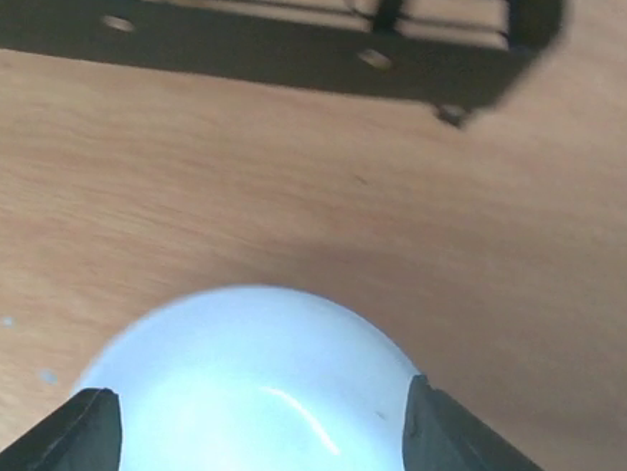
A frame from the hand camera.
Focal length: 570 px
Give me the range from the camera to the spot at <276, 140>. Use cm. No need to be exact. Approx. 25 cm.
At what distance from the camera does the spot at <148, 250> appear? Use cm. No need to be exact. Approx. 24 cm.
In the actual world, the spot at <336, 285> is how far from the spot at <119, 332>? Use cm. No need to be exact. Approx. 9 cm.
What's the z-distance of the spot at <501, 26> from the camera? Use cm. No need to be exact. Approx. 27 cm.
